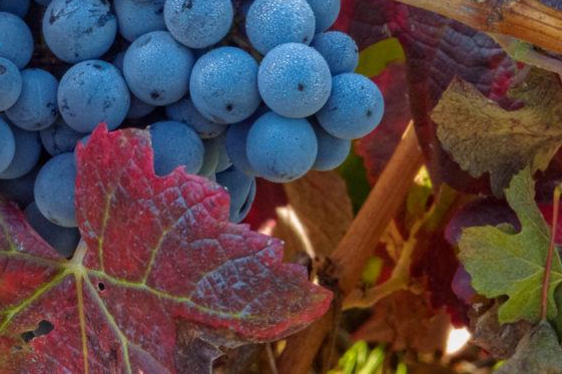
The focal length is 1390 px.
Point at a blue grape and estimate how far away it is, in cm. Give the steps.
Position in the image: (158, 68)
Opposite edges: (149, 33), (166, 104)
Apparent size = √((166 − 149)² + (104 − 33)²) = 73 px
Physical size ≈ 1.5 cm
Depth = focal length × physical size ÷ apparent size = 1390 × 1.5 ÷ 73 = 28.6 cm
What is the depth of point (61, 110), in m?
0.280
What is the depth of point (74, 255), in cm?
29.7
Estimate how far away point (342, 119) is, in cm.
27.9
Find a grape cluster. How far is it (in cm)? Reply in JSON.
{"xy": [129, 39], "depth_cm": 28.8}
